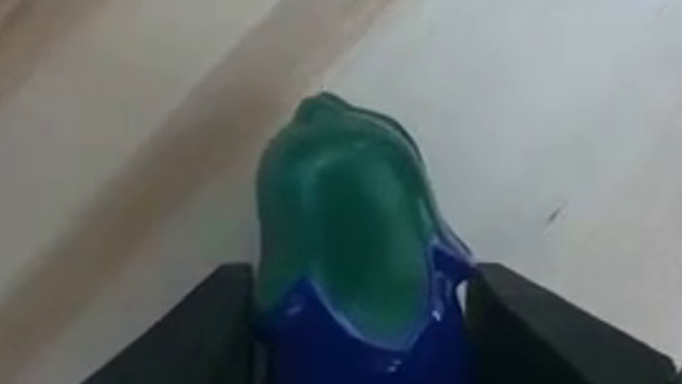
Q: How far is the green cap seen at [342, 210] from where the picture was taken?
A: I'd say 3.4 inches.
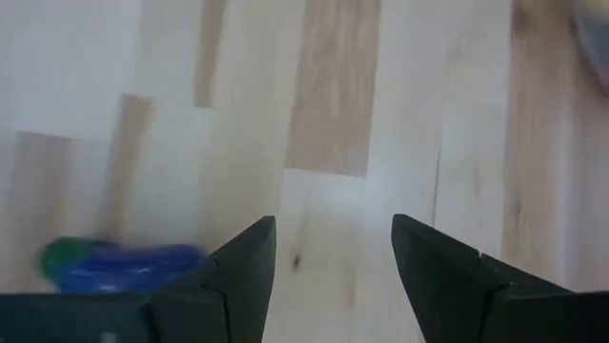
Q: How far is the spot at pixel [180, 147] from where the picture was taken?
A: I'd say 6.1 inches.
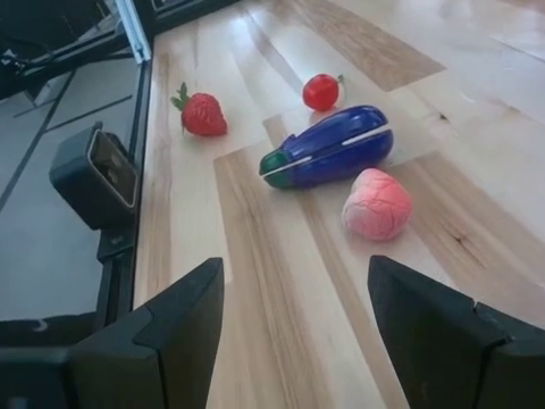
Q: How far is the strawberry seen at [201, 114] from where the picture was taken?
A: I'd say 10.7 inches.
